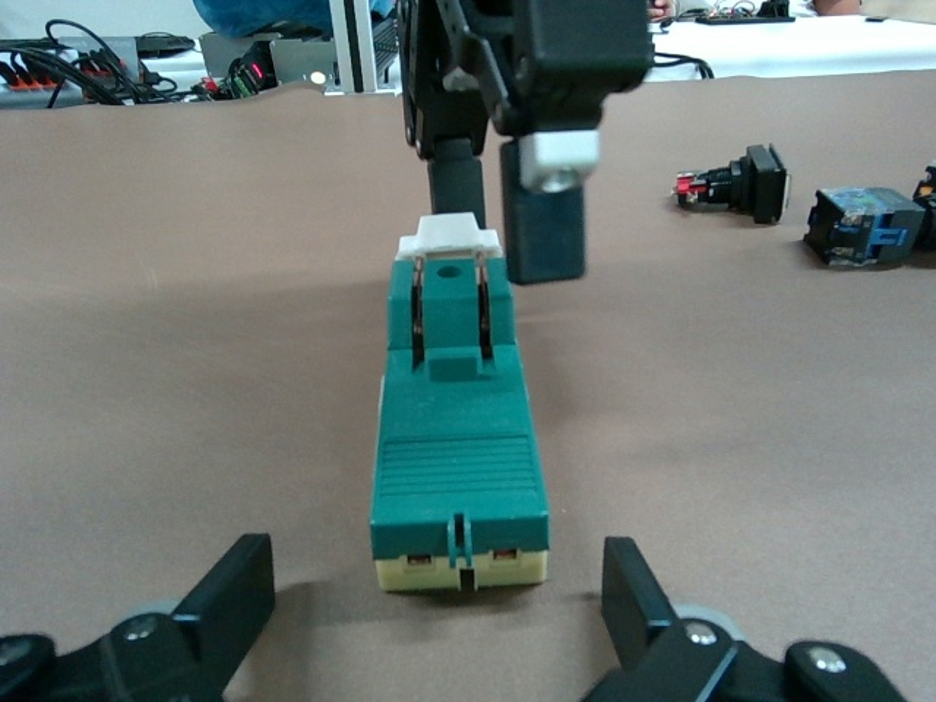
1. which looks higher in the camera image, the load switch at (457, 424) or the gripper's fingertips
The load switch at (457, 424)
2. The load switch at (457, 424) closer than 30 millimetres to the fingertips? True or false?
False
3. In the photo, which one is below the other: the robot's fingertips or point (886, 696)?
Point (886, 696)
